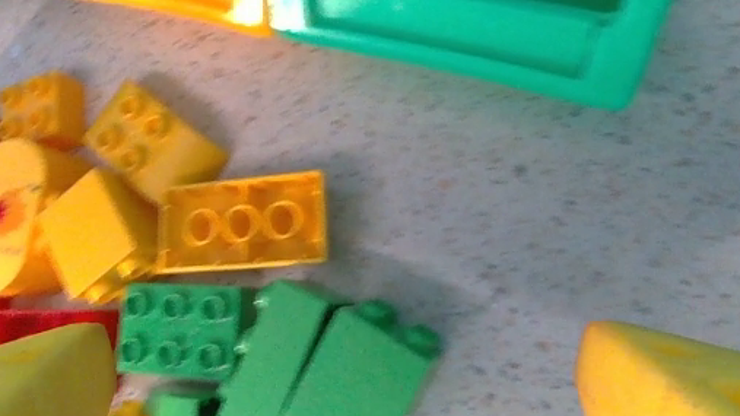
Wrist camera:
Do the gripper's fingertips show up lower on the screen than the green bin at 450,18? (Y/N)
Y
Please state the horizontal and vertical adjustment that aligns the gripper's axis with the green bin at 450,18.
right: 3.4 centimetres; up: 2.8 centimetres
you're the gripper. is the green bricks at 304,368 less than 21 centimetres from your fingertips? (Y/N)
Y
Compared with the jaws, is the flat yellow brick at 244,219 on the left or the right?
left
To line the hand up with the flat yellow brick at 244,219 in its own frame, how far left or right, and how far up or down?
left: 3.4 centimetres; down: 4.4 centimetres
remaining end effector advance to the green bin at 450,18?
10.8 centimetres
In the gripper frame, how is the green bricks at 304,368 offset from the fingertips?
left: 1.1 centimetres; down: 7.0 centimetres; forward: 6.0 centimetres
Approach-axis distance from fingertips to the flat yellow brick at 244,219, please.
10.4 centimetres
